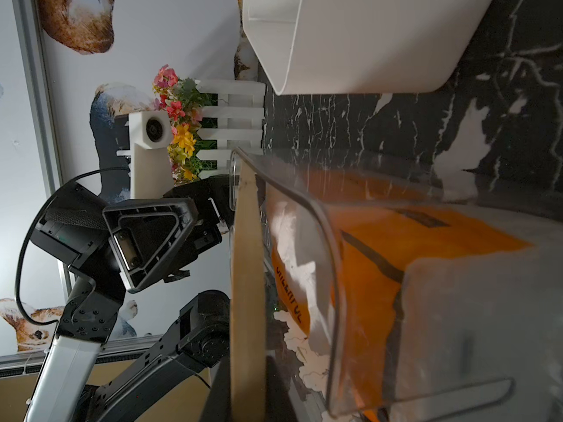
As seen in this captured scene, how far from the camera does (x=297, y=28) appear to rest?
124mm

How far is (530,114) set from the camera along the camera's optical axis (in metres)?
0.136

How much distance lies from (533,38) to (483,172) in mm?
55

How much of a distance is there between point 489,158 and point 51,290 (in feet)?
2.667

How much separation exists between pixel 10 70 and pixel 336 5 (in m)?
0.666

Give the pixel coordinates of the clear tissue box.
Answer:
(336, 302)

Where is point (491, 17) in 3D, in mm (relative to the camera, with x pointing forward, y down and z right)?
(148, -86, 98)

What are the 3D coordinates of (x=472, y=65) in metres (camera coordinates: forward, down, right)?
(0.158, -0.069, 0.095)

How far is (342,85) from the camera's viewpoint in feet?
0.501

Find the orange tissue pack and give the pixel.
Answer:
(453, 257)

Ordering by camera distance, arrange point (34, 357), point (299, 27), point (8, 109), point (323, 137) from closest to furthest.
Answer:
point (299, 27)
point (323, 137)
point (8, 109)
point (34, 357)

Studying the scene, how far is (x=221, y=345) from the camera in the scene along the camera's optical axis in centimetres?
39.6

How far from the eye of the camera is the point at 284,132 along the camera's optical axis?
17.02 inches

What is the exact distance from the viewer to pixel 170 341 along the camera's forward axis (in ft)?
1.331

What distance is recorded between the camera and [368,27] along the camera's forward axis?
135 millimetres

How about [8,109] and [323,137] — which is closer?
[323,137]

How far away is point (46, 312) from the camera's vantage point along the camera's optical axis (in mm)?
633

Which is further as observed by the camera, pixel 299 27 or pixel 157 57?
pixel 157 57

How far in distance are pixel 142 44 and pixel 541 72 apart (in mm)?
617
